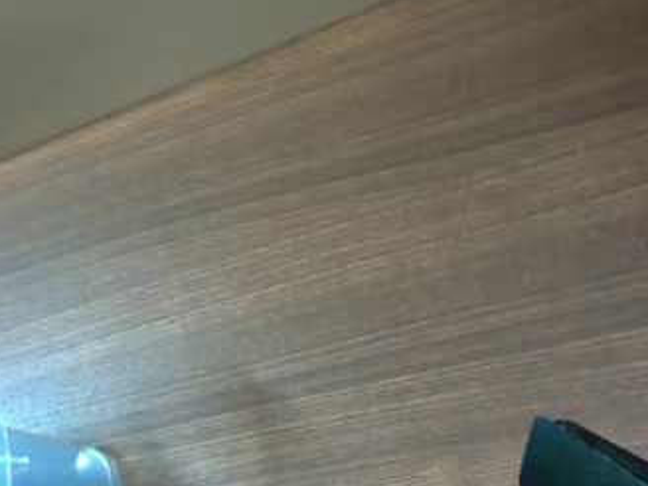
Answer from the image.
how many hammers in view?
There are no hammers in view.
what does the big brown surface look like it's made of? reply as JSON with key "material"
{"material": "wood or wood-look laminate"}
What depth does the camera see the spot seen at (0, 18) at, in metres?
0.349 metres
Is the point at (202, 4) less than 0.2 metres out from the lens? Answer yes or no.
no
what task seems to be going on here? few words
Unclear, no task visible
Tell me how far into the scene the point at (54, 232) sits, measured from the camera. Answer in metres.
0.453 metres
